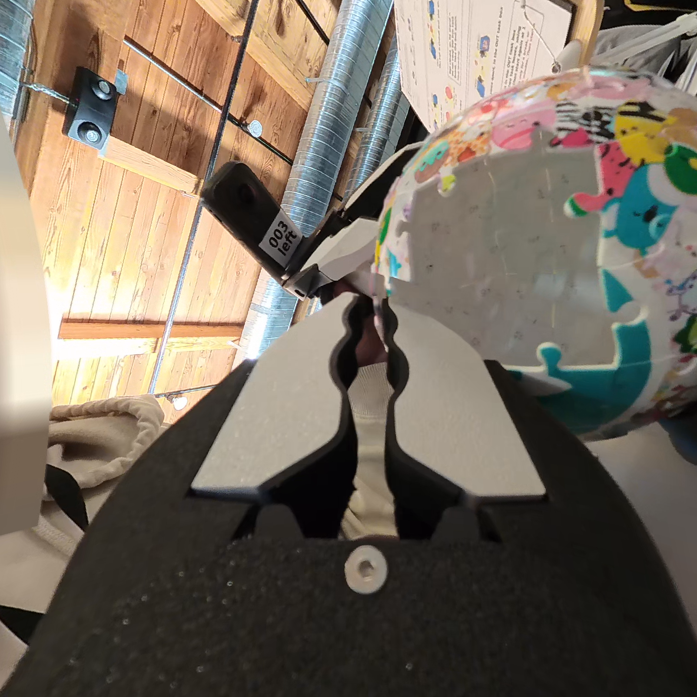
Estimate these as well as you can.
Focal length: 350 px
The point at (432, 146): more than 8 centimetres from the lens or not? Write 1 for yes and 0 for no.
Answer:
1
Say which is nearer to the lens: the point at (336, 51) or the point at (668, 463).
Answer:
the point at (668, 463)
Work out how far the point at (668, 463) is from the point at (194, 202). Use cm.
Answer:
336.4 centimetres
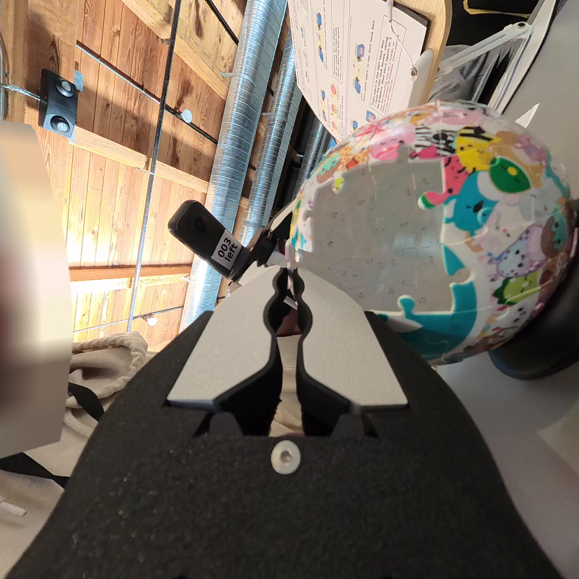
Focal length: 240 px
The point at (93, 160): more than 150 centimetres from the lens or not? Write 1 for yes and 0 for no.
Answer:
1
Say which is nearer to the lens: the point at (152, 319) or the point at (516, 560).
Answer:
the point at (516, 560)
Work out how far the point at (516, 560) is from the point at (152, 319). Use cm.
Answer:
366.4 centimetres
